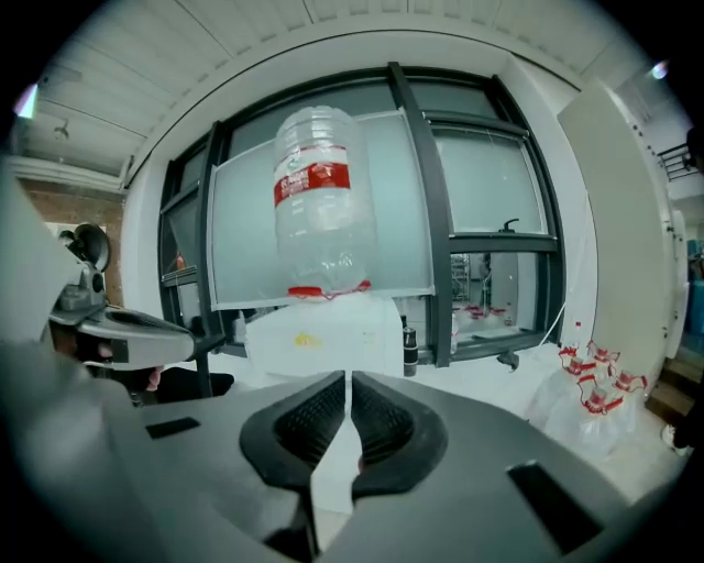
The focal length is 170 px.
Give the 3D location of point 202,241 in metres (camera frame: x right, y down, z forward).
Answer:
(-1.151, -0.344, 0.995)

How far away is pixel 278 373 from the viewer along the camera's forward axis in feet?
0.90

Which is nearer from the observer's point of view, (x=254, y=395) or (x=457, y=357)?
(x=254, y=395)

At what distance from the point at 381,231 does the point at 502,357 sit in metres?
0.99

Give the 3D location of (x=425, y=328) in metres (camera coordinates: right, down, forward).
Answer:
(0.439, 0.257, 0.951)

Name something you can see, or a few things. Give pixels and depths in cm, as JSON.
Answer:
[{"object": "dispenser", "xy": [325, 335], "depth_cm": 25.3}]

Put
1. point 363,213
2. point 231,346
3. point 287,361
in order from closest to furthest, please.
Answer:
point 287,361, point 363,213, point 231,346

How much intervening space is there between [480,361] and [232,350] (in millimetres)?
1675

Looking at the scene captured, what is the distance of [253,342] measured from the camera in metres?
0.28

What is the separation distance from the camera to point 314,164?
0.869 ft

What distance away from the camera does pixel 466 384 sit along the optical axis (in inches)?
23.96

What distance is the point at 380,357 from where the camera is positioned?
245 mm

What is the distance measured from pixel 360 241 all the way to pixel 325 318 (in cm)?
16.0

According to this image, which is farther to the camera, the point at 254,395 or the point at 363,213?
the point at 363,213

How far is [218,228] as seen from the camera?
40.28 inches

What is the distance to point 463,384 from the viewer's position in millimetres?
613

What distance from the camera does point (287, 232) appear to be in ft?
0.99

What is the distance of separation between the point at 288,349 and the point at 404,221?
82.7 cm
